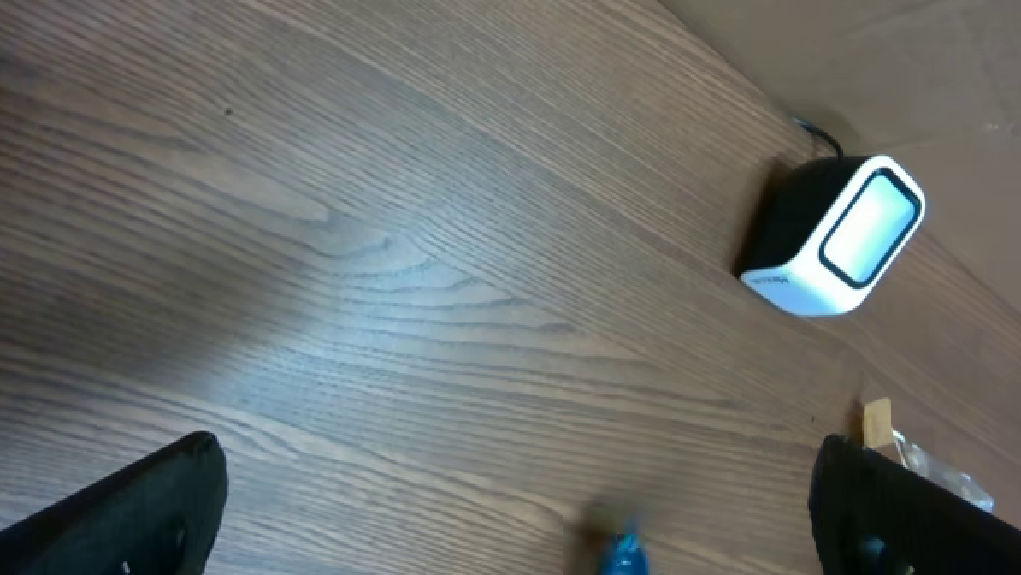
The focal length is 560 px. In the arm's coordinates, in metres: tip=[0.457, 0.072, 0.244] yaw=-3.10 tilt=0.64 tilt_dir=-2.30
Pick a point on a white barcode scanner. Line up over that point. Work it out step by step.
White barcode scanner: pixel (843, 214)
Where the gripper would land: (306, 320)
Gap right in the image: about 0.369 m
Gap up in the image: about 0.072 m
Image right, in the arm's axes = (cos(yaw), sin(yaw)) = (cos(-3.10), sin(-3.10)) = (-0.999, -0.042)
Image up, in the arm's axes = (-sin(yaw), cos(yaw)) = (0.042, -0.999)
Move = gap right * image right + gap up * image up = 0.369 * (-0.999, -0.042) + 0.072 * (0.042, -0.999) = (-0.366, -0.087) m
New position = tip + move = (0.457, 0.072) + (-0.366, -0.087) = (0.091, -0.015) m
Distance to move = sqrt((-0.366)^2 + (-0.087)^2) = 0.376 m
Lined up already (within 0.02 m)? 0.376 >= 0.02, so no
